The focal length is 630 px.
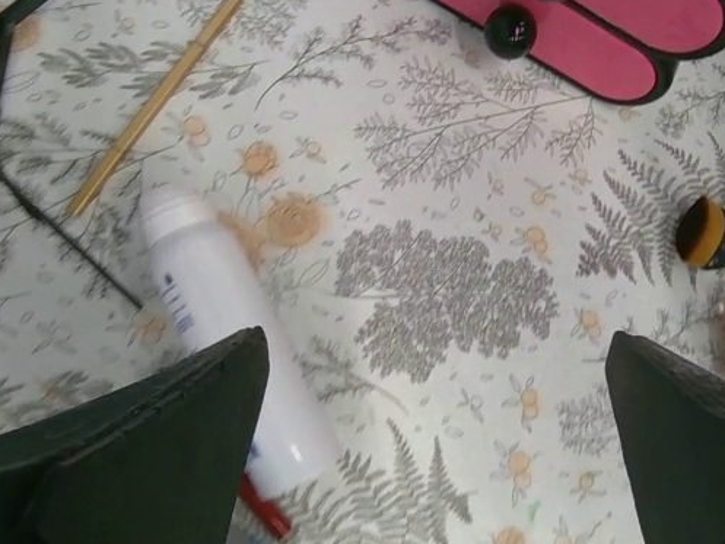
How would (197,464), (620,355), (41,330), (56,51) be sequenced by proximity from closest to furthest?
1. (197,464)
2. (620,355)
3. (41,330)
4. (56,51)

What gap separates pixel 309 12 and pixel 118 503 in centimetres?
34.1

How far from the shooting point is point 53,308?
329 mm

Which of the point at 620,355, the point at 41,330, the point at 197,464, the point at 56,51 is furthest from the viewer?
the point at 56,51

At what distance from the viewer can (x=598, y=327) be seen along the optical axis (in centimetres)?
36.3

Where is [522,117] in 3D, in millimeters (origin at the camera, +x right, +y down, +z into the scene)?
(101, -96, 382)

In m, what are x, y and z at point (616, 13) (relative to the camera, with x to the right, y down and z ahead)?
(0.134, -0.136, 0.315)

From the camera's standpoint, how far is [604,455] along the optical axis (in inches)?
13.78

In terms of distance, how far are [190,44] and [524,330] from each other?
0.814 feet

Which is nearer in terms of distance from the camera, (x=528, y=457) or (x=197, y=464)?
(x=197, y=464)

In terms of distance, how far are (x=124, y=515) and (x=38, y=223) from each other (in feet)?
0.927

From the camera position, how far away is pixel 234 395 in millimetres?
133

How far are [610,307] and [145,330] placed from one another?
262mm

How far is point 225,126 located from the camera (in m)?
0.356

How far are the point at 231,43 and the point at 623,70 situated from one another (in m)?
0.227

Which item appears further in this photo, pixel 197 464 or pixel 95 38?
pixel 95 38

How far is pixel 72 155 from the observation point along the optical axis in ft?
1.126

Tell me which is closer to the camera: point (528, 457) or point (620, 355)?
point (620, 355)

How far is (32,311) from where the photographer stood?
328 millimetres

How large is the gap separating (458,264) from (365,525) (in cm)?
15.0

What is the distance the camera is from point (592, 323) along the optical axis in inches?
14.30

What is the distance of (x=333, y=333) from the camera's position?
34.4cm

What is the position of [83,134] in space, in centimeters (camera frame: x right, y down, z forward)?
(-14.3, -7.2, 34.6)
